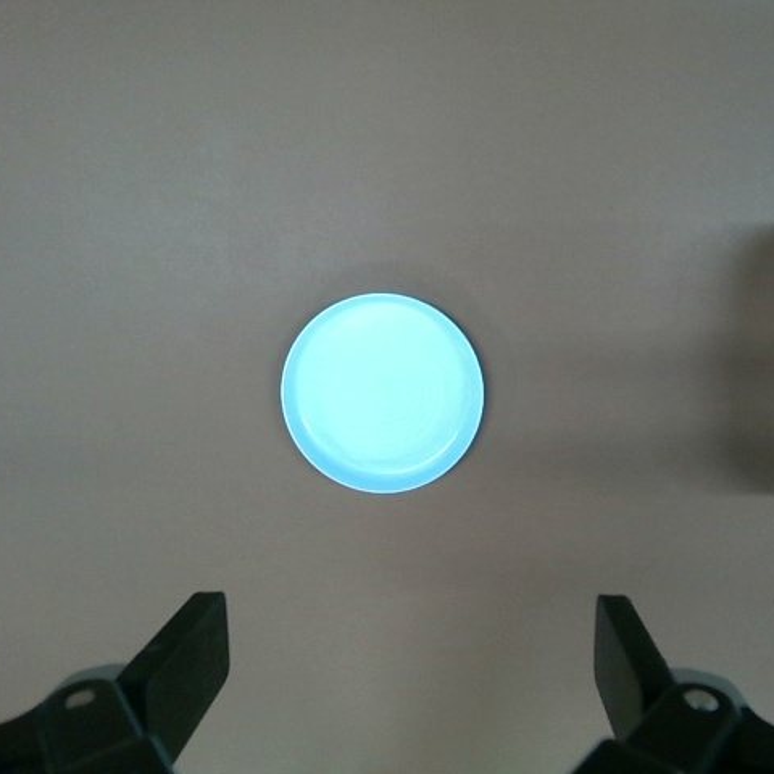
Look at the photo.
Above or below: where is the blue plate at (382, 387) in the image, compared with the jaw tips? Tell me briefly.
In the image, the blue plate at (382, 387) is above the jaw tips.
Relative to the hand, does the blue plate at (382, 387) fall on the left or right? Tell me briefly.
For the blue plate, it's left.
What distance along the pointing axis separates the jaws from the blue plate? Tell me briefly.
About 430 mm, forward only.
